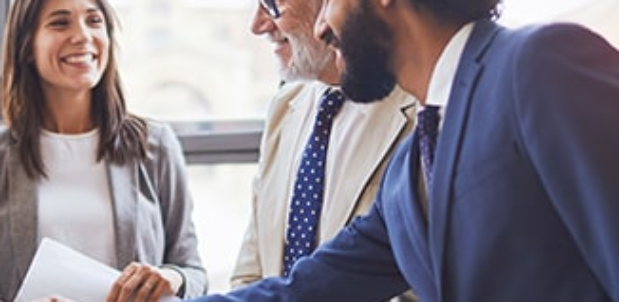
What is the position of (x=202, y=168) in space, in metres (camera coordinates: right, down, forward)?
(-0.31, 0.05, 3.26)

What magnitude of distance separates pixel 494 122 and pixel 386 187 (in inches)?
14.5

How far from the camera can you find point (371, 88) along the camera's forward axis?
1.65 metres

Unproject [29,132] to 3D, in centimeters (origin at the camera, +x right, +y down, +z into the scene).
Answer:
(-60, -4, 235)

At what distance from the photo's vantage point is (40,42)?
93.0 inches

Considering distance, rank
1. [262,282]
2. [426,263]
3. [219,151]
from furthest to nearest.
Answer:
[219,151]
[262,282]
[426,263]

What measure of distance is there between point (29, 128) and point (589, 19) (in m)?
1.33

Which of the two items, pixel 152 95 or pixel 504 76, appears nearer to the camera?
pixel 504 76

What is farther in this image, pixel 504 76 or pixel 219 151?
pixel 219 151

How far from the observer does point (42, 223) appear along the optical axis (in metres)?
2.29

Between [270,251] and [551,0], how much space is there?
107cm

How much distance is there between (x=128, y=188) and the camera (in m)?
2.33

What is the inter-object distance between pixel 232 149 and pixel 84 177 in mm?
898

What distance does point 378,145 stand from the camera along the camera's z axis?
1950 mm

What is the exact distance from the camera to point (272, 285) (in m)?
1.91

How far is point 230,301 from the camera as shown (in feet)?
6.31

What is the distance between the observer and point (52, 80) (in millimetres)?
2352

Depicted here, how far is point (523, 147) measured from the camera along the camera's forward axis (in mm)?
1327

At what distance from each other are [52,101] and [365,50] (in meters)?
1.05

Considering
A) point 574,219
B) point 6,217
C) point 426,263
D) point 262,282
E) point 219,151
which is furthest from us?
point 219,151

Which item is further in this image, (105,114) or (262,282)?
(105,114)

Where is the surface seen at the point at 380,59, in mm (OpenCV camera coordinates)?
(101, -130, 1592)

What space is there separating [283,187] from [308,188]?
0.25ft
